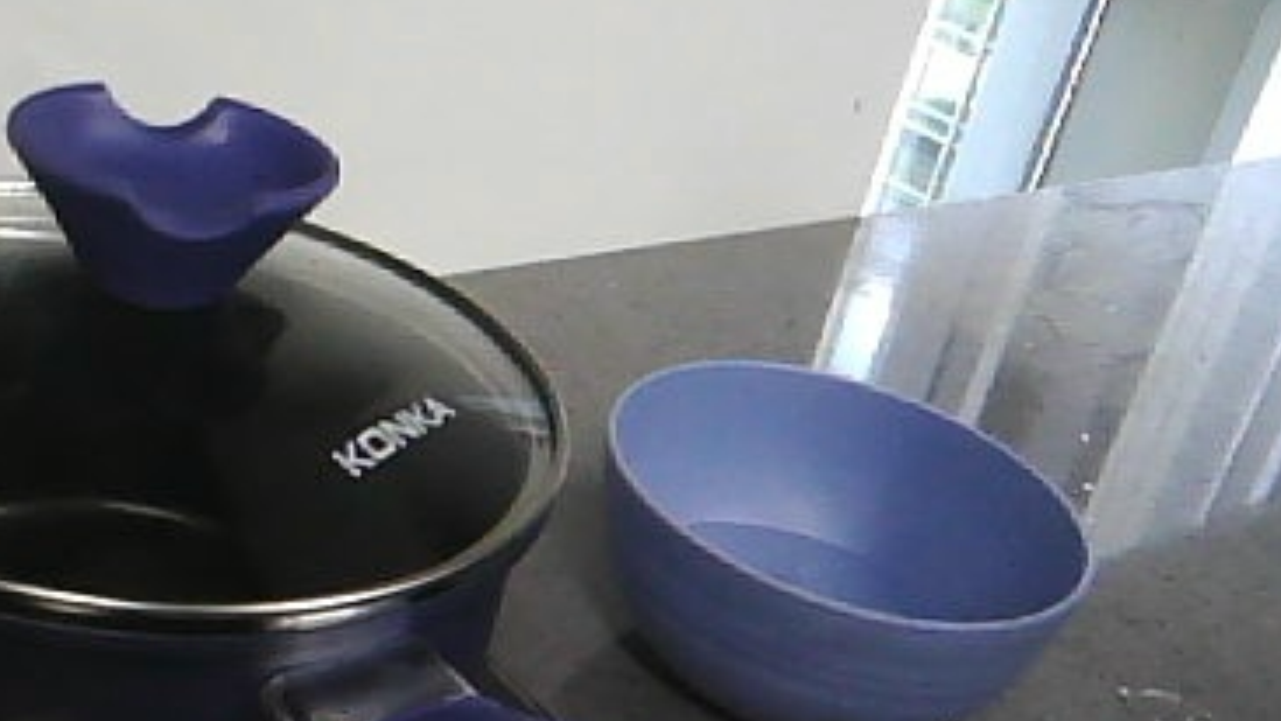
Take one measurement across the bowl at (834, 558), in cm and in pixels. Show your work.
Actual span ≈ 14.0 cm
Edge pixels: (610, 523), (1086, 586)
Span in the image = √((1086 - 610)² + (586 - 523)²) = 480 px
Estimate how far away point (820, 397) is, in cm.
57.2
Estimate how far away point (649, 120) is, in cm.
79.3
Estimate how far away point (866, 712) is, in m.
0.471
